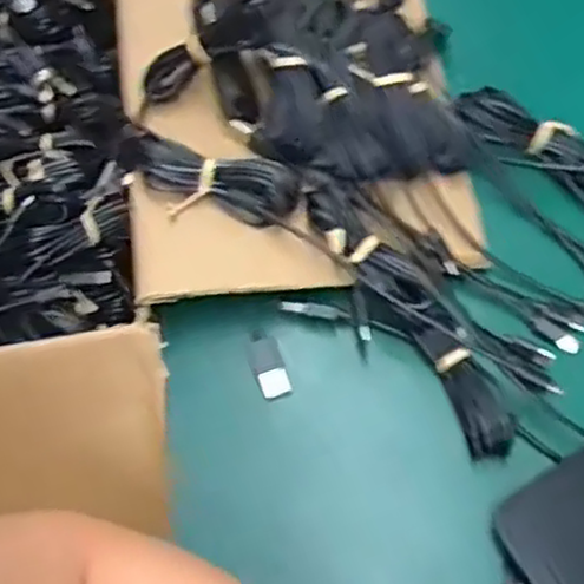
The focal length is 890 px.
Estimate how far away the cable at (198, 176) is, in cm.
47.4
